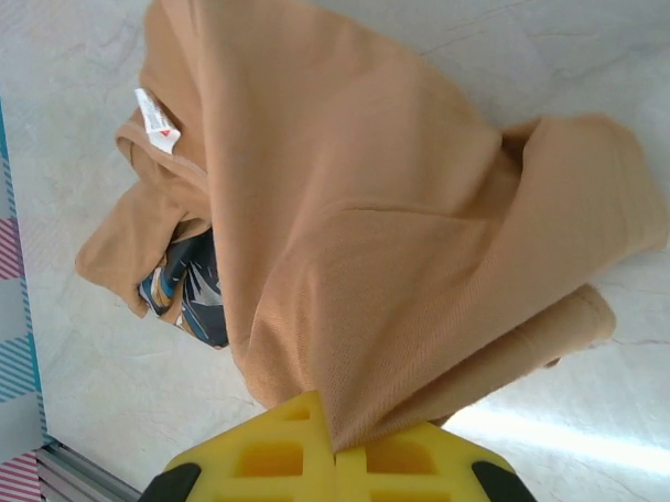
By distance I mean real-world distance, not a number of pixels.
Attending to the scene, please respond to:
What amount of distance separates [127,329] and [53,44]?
0.31 m

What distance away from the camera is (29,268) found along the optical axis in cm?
56.0

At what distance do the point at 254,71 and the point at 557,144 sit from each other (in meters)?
0.12

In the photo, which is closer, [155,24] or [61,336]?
[155,24]

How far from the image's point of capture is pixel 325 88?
0.603ft

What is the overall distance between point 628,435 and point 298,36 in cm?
23.5

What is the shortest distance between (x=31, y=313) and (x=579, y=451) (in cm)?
64.7

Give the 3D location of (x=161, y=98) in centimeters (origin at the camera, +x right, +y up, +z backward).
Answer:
(-9.6, 8.5, -23.7)

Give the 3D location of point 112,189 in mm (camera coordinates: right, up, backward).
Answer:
(-218, 60, -419)

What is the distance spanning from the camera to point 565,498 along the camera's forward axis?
217mm

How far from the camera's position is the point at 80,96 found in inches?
17.00

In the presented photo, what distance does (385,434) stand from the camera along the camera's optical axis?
0.07m

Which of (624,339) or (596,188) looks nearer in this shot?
(596,188)

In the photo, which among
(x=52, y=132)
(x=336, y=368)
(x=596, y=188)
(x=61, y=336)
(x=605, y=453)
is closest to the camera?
(x=336, y=368)

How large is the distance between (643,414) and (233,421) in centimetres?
28.5

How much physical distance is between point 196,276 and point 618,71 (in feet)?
0.94

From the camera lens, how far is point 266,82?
0.592 feet

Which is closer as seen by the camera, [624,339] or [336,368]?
[336,368]

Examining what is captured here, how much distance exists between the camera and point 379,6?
240 millimetres

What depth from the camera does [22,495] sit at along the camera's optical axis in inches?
24.66

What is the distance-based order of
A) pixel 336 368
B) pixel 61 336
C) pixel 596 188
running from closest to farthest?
pixel 336 368 → pixel 596 188 → pixel 61 336

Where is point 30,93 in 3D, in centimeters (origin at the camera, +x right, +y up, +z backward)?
(-35.6, 18.5, -49.5)

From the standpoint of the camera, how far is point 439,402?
0.08m
